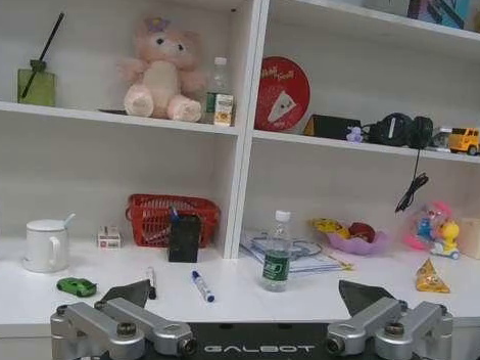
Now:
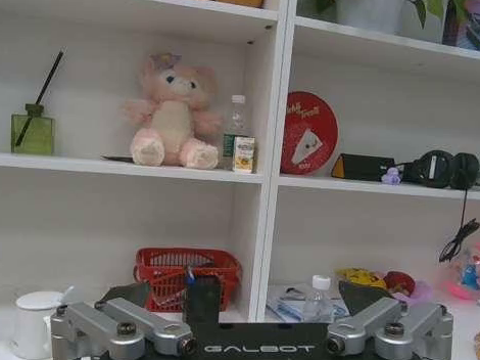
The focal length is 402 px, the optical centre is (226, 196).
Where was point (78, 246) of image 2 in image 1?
[76, 190]
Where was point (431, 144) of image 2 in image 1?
[393, 108]
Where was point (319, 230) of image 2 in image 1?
[292, 184]
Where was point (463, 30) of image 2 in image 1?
[424, 4]
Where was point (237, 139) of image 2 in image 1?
[218, 96]
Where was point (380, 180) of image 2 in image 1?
[345, 138]
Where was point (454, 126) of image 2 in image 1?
[419, 94]
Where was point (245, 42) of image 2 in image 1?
[229, 10]
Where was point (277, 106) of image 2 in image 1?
[252, 68]
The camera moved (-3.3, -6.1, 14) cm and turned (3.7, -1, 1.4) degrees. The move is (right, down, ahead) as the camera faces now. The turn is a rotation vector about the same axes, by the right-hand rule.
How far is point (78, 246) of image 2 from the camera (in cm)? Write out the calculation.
Same point in image 1: (76, 190)
Lens distortion: small
Corrected for the turn = (76, 190) rotated by (-3.7, 1, -1.4) degrees = (84, 219)
Disparity in y = 219 - 246 = -27 px
Pixels from centre = 219 - 196 = 23 px
Depth = (focal length * move down - pixels from centre * move ahead) / disparity = (402 * (-6.1) - 23 * 14) / (-27) = (-2452.2 - 322) / (-27) = -2774.2 / (-27) = 102.7 cm
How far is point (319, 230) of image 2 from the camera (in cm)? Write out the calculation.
Same point in image 1: (292, 184)
Lens distortion: small
Corrected for the turn = (292, 184) rotated by (-3.7, 1, -1.4) degrees = (299, 208)
Disparity in y = 208 - 230 = -22 px
Pixels from centre = 208 - 196 = 12 px
Depth = (focal length * move down - pixels from centre * move ahead) / disparity = (402 * (-6.1) - 12 * 14) / (-22) = (-2452.2 - 168) / (-22) = -2620.2 / (-22) = 119.1 cm
